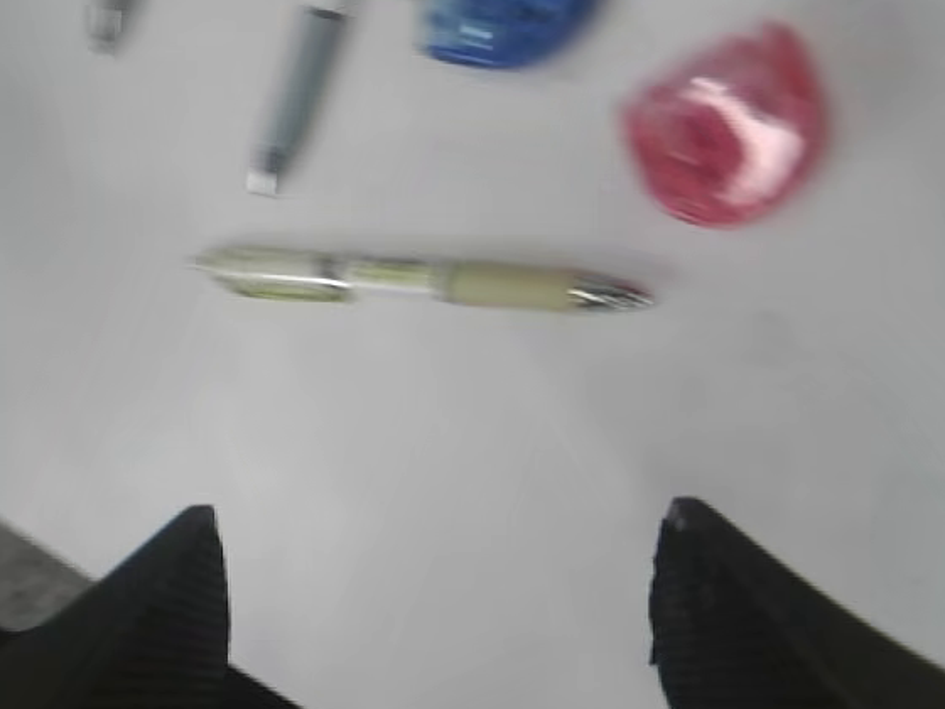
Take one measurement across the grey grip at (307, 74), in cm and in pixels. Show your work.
Actual span: about 4.3 cm
Opposite edges: (282, 160), (327, 11)
Span in pixels = sqrt((327 - 282)^2 + (160 - 11)^2) = 156 px
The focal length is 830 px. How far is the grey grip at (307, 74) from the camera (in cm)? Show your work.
Distance = focal length * actual span / span in pixels = 830 * 4.3 / 156 = 22.9 cm
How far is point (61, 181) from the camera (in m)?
0.301
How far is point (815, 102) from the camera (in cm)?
17.5
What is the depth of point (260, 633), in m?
0.306
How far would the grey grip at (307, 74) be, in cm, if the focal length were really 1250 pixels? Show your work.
Distance = focal length * actual span / span in pixels = 1250 * 4.3 / 156 = 34.5 cm
